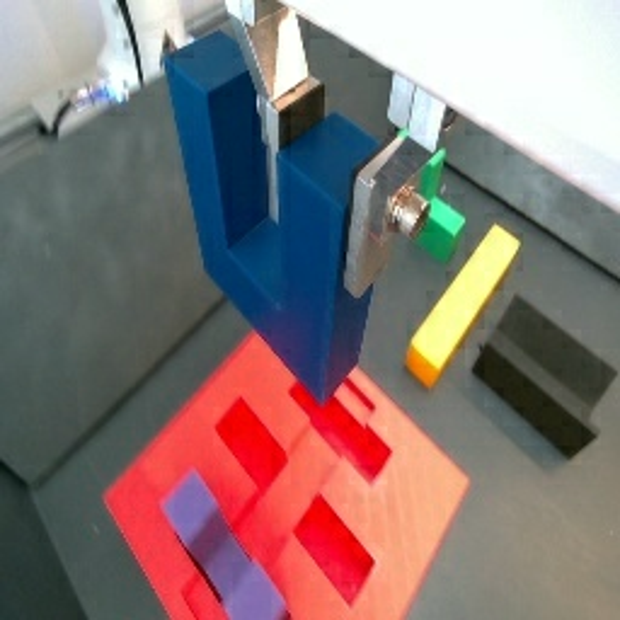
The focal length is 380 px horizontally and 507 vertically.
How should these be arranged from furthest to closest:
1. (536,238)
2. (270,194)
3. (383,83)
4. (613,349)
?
(383,83) → (536,238) → (613,349) → (270,194)

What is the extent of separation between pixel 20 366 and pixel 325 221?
0.370 metres

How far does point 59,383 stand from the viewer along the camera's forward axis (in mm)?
384

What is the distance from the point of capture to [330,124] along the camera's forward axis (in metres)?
0.144

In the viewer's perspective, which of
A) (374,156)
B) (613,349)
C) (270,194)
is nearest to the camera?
(374,156)

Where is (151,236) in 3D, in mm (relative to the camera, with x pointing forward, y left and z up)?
(432, 173, 66)

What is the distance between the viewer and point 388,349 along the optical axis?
46.0 centimetres

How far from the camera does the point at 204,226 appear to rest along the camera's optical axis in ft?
0.695

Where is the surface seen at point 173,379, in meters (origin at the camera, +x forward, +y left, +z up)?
(0.438, 0.150, -0.058)

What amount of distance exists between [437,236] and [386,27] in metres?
0.461

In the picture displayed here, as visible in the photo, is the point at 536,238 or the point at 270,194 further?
the point at 536,238

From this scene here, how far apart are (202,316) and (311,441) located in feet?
0.637

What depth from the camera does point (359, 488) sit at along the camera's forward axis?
332mm

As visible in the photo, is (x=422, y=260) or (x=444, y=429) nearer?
(x=444, y=429)

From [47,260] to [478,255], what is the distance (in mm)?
490

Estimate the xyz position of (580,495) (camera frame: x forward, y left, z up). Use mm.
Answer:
(382, -282, -139)

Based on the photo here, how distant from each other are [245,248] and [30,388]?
0.298 m

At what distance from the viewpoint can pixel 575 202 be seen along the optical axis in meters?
0.528

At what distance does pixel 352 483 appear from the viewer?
0.334 metres

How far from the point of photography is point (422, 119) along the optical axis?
98 millimetres

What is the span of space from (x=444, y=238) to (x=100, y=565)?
477 millimetres

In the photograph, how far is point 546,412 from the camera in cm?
39.2

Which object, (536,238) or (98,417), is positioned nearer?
(98,417)
